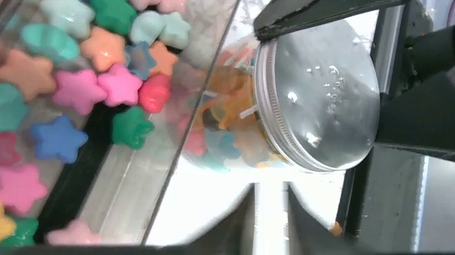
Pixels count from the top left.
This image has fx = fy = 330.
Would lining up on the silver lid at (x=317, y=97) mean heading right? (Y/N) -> Y
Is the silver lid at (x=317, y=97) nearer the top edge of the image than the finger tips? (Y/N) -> Y
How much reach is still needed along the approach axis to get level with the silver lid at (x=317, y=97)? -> Approximately 1.5 inches
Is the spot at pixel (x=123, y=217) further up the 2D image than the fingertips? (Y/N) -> N
